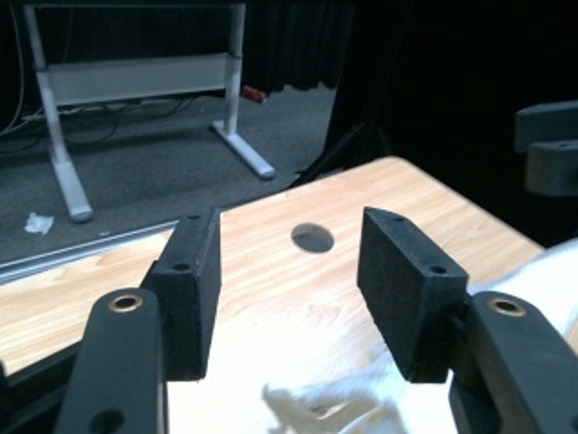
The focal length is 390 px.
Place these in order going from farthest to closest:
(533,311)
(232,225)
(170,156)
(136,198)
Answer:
(170,156) → (136,198) → (232,225) → (533,311)

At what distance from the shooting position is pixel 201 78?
5.449 ft

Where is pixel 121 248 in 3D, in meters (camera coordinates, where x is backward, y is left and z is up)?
(-0.394, 0.174, -0.033)

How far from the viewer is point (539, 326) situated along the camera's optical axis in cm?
6.4

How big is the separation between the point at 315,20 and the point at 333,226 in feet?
6.92

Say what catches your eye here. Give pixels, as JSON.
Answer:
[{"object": "towel", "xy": [560, 272]}]

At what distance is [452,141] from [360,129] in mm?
317

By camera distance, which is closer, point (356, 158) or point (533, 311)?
point (533, 311)

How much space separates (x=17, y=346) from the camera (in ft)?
0.97

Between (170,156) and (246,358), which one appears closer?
(246,358)

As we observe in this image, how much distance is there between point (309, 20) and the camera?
2234 mm

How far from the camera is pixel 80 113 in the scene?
6.021 feet

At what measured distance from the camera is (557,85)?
105.1cm

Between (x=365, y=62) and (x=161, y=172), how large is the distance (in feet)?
2.89

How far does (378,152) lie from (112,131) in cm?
118.6

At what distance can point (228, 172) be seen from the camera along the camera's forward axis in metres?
1.66

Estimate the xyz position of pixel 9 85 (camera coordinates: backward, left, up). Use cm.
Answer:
(-151.7, 115.7, 54.4)

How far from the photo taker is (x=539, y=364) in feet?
0.18
